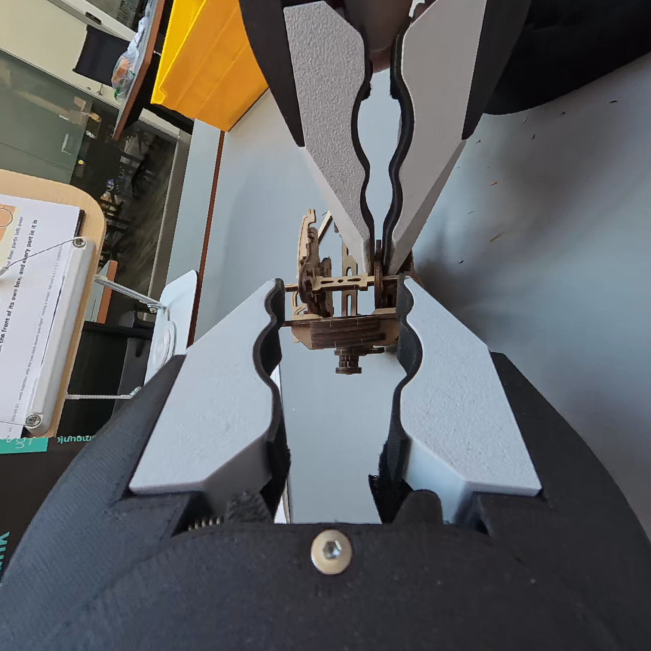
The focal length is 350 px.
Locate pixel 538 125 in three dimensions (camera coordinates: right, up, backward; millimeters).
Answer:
(106, 100, -162)

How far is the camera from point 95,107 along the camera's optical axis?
13.328ft

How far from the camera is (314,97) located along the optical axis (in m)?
0.12

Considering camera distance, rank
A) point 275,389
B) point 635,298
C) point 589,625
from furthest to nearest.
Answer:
1. point 635,298
2. point 275,389
3. point 589,625

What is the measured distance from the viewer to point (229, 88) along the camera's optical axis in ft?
1.43

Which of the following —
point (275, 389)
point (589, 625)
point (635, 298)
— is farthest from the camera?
point (635, 298)

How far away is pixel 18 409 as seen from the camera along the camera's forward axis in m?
0.36

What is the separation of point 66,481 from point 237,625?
0.04 metres

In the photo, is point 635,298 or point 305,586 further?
point 635,298

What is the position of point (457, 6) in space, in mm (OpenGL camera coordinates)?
(42, 99, -101)

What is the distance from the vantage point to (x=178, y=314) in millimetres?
521

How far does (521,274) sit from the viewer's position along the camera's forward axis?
157 millimetres

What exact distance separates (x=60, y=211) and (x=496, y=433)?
499mm

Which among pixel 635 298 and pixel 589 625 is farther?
pixel 635 298

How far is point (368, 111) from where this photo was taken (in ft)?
0.88

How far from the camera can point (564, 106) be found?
0.15m

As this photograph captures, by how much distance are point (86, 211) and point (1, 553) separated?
33.9 centimetres

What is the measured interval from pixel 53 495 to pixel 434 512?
0.218 ft

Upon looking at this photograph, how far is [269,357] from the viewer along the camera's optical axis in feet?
0.34

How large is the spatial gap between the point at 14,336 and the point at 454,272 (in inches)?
17.19

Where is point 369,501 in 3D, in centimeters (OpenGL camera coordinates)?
(2.6, -10.0, -20.2)

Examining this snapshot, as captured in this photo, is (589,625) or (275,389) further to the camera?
(275,389)

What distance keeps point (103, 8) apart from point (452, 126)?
614.4 centimetres
